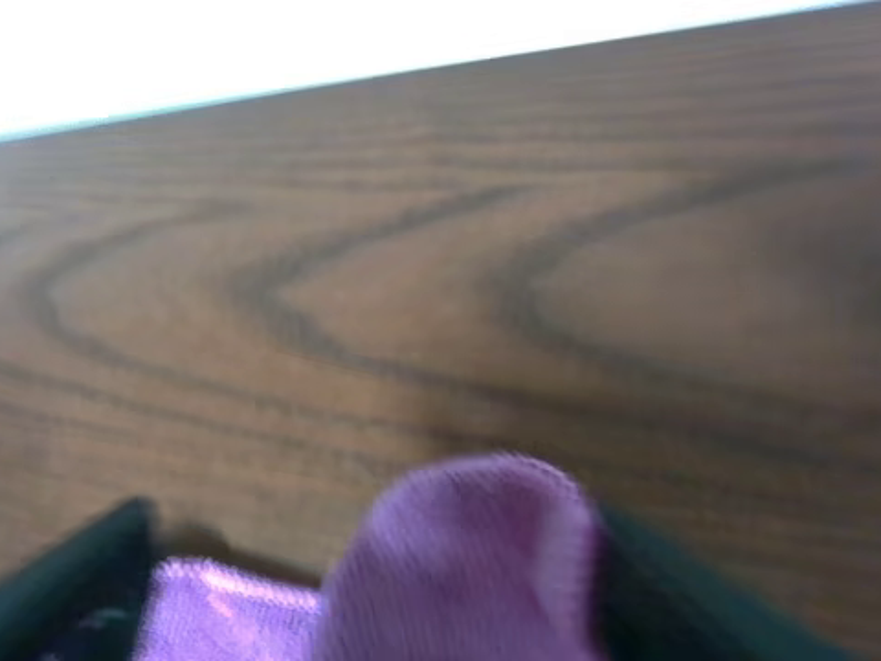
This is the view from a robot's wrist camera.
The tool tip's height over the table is 6.7 cm.
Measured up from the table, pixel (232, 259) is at 0.0 cm.
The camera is 16.1 cm above the table.
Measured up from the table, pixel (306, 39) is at 1.6 cm.
